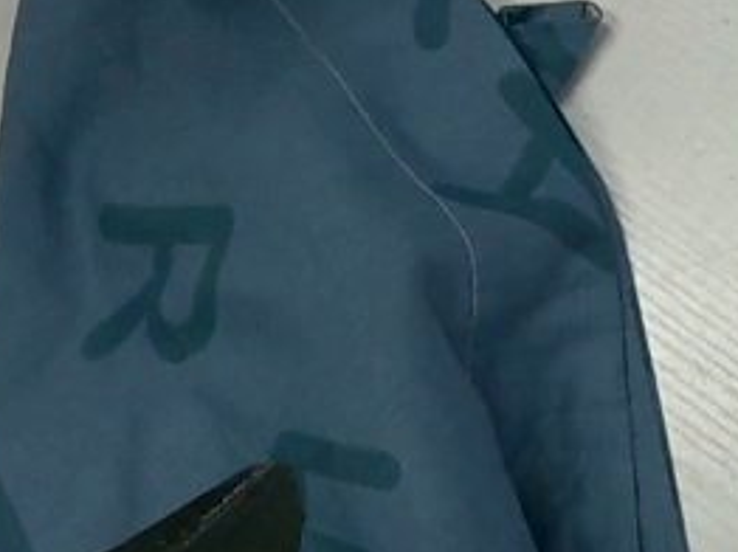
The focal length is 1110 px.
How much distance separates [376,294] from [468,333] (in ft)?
0.084

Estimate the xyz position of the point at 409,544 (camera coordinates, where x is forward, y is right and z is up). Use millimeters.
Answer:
(258, 10, -63)

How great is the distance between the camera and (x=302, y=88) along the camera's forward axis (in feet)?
1.064

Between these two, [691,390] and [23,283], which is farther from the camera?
[23,283]

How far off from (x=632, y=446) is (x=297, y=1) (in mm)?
165

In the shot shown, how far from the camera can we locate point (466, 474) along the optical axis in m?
0.259

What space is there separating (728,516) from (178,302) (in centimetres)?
15.8

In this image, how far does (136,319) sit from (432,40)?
0.375 ft

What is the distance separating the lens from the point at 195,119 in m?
0.336

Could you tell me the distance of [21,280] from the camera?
35.1 cm

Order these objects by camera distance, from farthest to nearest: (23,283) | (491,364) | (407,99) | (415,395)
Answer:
(23,283) → (407,99) → (491,364) → (415,395)

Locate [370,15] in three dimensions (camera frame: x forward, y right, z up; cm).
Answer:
(33.2, 0.1, 7.6)

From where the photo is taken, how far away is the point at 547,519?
282mm

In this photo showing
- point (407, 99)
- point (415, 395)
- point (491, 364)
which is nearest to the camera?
point (415, 395)

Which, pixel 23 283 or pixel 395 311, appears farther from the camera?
pixel 23 283

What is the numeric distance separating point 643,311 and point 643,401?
2.5cm

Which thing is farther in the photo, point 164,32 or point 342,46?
point 164,32

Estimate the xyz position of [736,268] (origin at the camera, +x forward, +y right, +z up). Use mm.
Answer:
(286, 98, 2)

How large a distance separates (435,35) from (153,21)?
9.2cm

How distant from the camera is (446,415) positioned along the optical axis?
10.34 inches

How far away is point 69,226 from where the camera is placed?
34.8 centimetres

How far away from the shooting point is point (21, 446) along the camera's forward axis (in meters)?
0.334

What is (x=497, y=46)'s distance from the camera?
306 millimetres
